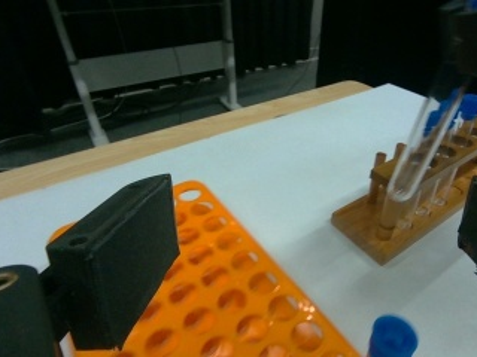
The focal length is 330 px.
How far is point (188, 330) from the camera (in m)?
0.186
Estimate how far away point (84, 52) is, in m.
1.638
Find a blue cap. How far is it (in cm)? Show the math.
Pixel: (394, 336)
Edge pixels: (371, 336), (416, 336)
Size in the image = 416 - 371 = 45 px
Real size ≈ 1.7 cm
Distance from the camera = focal length · real size / size in the image = 330 · 1.7 / 45 = 12.5 cm
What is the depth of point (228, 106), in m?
1.987
